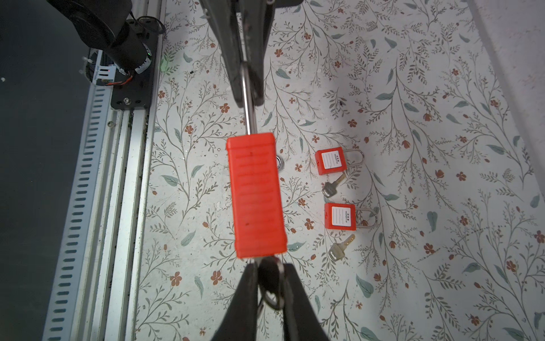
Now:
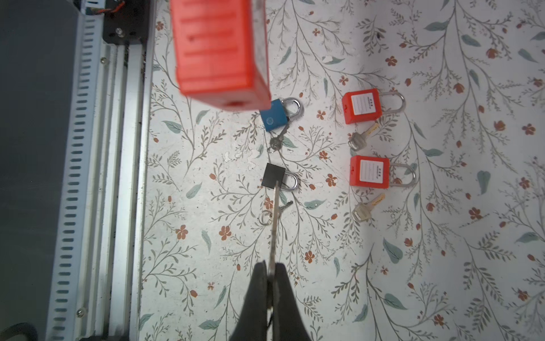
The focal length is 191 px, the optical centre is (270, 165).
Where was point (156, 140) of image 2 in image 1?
[154, 192]
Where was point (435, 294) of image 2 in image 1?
[403, 324]
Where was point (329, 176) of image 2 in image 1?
[308, 220]
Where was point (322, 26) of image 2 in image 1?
[296, 95]
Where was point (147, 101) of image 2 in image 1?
[148, 158]
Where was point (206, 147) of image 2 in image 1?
[200, 197]
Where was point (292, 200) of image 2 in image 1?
hidden
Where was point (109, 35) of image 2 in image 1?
[117, 102]
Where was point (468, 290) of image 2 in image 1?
[430, 319]
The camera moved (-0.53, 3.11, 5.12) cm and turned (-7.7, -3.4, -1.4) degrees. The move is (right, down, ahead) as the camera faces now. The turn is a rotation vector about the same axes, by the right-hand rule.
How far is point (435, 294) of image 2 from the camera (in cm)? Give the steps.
In image 1: (403, 324)
Lens distortion: small, but non-square pixels can throw off triangulation
Depth ≈ 25.5 cm
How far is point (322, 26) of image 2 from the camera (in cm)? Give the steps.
In image 1: (296, 95)
Lens distortion: small, but non-square pixels can throw off triangulation
Depth ≈ 30.6 cm
